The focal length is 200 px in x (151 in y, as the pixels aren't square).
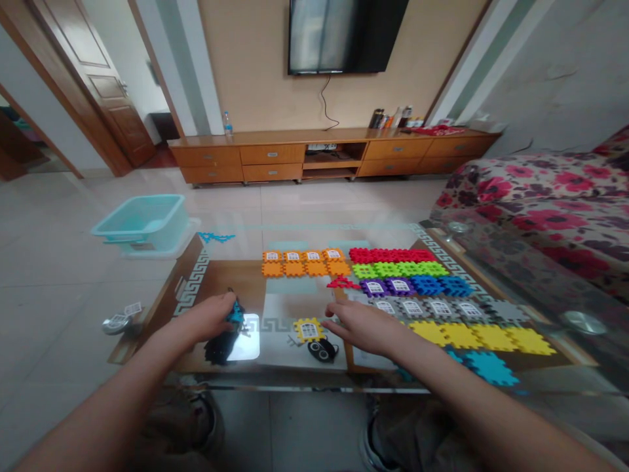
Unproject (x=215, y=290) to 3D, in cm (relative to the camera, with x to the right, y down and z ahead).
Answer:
(-41.9, 30.5, 78.9)

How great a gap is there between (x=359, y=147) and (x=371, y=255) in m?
1.62

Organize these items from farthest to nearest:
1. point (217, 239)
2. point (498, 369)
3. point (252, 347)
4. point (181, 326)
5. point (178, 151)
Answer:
point (178, 151) > point (217, 239) > point (252, 347) > point (498, 369) > point (181, 326)

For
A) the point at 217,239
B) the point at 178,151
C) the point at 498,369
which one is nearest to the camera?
the point at 498,369

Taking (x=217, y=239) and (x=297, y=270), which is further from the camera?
(x=217, y=239)

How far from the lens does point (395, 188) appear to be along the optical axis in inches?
83.16

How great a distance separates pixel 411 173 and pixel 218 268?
2.00 meters

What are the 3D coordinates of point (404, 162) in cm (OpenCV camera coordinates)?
(72.6, -80.6, 190.8)

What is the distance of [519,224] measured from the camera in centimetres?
96.8

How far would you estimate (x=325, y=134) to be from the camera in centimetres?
195.9

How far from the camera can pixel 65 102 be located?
113.2 cm

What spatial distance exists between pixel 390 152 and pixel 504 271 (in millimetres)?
1270

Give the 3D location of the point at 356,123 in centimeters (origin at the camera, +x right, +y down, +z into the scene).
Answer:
(35.3, -133.4, 195.5)

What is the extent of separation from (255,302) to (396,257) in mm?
552

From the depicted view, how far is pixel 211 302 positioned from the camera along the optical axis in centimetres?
33.3

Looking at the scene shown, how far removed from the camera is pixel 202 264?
515 mm

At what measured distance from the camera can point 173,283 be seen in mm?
552

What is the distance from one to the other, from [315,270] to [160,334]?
35.8 cm

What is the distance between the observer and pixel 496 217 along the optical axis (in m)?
1.04

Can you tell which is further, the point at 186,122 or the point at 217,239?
the point at 186,122

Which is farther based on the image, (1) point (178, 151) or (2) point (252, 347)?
(1) point (178, 151)

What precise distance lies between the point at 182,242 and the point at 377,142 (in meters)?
1.74

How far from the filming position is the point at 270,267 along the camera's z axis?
512 millimetres
